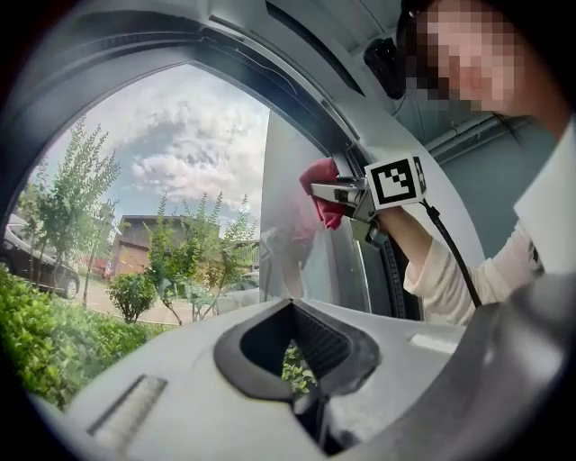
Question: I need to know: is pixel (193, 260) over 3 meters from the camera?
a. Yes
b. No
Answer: b.

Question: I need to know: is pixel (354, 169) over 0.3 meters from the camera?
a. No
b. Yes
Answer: b.

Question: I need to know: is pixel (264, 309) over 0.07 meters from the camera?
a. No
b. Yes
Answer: b.

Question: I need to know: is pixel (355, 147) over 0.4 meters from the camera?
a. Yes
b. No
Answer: a.

